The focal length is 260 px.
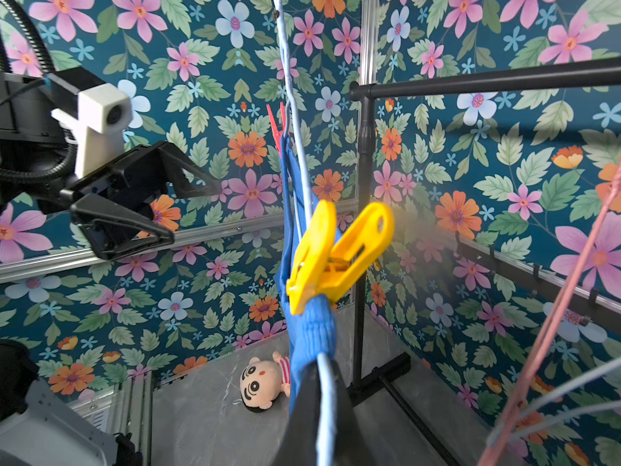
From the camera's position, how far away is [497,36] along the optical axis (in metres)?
0.461

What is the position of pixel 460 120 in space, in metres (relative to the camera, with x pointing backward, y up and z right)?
(-0.557, 0.228, 0.326)

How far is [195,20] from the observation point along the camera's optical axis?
55.9cm

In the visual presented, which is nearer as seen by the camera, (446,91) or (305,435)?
(305,435)

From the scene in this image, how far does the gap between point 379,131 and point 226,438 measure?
85.6 centimetres

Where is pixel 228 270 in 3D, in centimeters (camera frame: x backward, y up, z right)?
(-80.4, -10.6, -24.7)

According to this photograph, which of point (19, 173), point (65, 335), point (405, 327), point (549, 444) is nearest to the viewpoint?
point (19, 173)

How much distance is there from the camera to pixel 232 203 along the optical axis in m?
0.729

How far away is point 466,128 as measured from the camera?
21.65 inches

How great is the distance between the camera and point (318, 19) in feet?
2.178

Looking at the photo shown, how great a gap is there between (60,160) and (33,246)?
441 mm

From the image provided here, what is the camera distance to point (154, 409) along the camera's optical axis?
2.310ft

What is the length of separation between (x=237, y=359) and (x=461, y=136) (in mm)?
838

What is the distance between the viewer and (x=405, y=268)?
80.0 centimetres

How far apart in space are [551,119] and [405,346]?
669mm

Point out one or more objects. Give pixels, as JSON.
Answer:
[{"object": "yellow clothespin", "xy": [333, 258]}]

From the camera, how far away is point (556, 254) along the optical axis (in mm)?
462

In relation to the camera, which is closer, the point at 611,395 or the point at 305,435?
the point at 305,435
